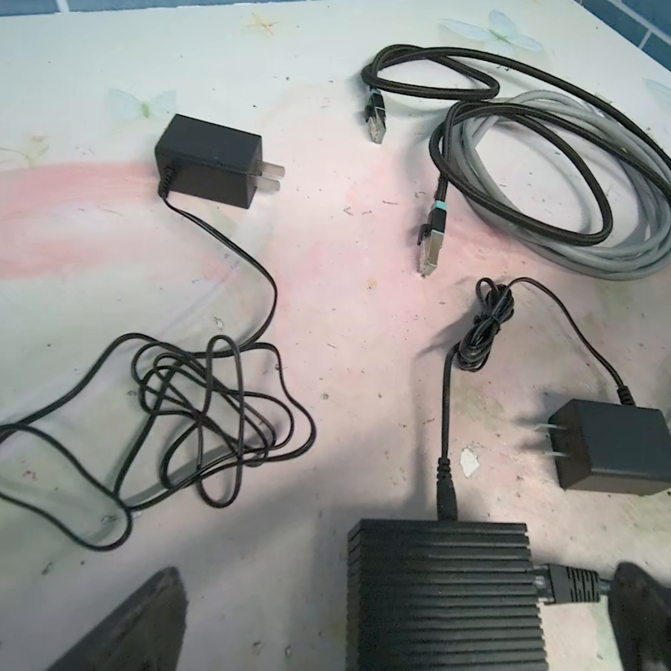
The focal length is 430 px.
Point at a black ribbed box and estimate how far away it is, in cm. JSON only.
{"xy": [441, 596], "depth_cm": 14.9}
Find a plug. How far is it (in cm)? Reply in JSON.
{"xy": [207, 157], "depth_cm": 23.4}
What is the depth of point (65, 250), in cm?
21.6
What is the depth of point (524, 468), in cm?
21.0
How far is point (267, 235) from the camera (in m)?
0.25
